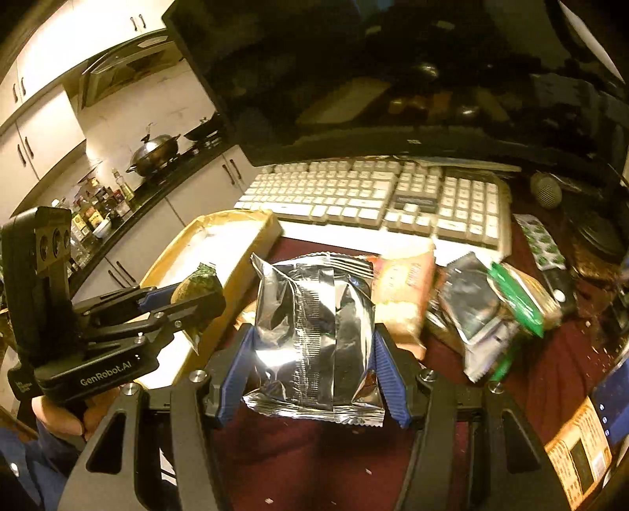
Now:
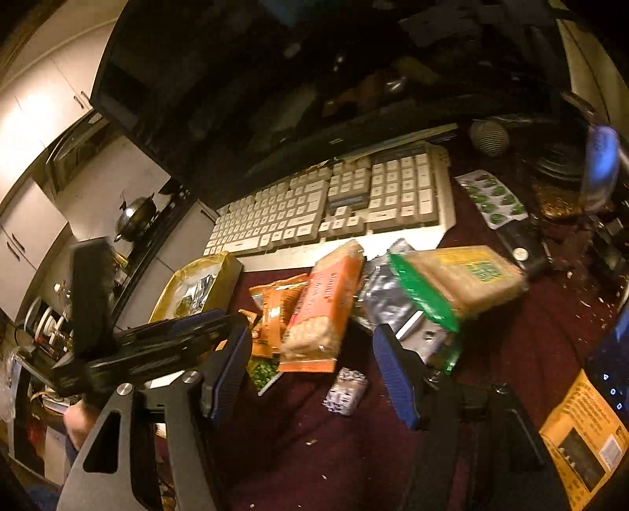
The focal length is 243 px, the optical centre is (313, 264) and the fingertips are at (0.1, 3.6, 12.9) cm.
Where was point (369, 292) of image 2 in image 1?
[451, 290]
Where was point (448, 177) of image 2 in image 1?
[509, 212]
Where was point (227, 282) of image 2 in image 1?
[265, 242]
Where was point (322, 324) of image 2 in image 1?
[409, 310]
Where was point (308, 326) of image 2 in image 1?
[389, 308]
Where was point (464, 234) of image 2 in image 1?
[518, 265]
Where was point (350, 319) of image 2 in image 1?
[424, 312]
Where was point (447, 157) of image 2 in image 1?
[509, 194]
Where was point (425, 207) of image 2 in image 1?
[491, 231]
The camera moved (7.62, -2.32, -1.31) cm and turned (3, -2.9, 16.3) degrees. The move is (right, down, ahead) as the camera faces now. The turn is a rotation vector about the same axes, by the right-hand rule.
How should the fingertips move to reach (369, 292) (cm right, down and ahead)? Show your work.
Match in image 1: (451, 290)
Lens distortion: too large to triangulate
Estimated depth: about 17.2 cm
Right of the camera = (x - centre x) * depth / focal length = (369 - 313) * 17.2 / 243 = 4.0 cm
Down from the camera = (y - centre y) * depth / focal length = (292 - 264) * 17.2 / 243 = 2.0 cm
From the fingertips = (right, down, depth) - fingertips = (4.0, 2.0, 17.2) - (0.1, 3.6, 12.9) = (3.9, -1.6, 4.3) cm
Would closing now pinch that exact spot? no
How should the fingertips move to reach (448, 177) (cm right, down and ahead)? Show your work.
Match in image 1: (509, 212)
Lens distortion: too large to triangulate
Estimated depth: about 22.9 cm
Right of the camera: about 15.2 cm
Down from the camera: about -9.8 cm
From the fingertips = (right, down, depth) - fingertips = (15.2, -9.8, 22.9) - (0.1, 3.6, 12.9) = (15.1, -13.4, 10.0) cm
Would closing now pinch that exact spot? no
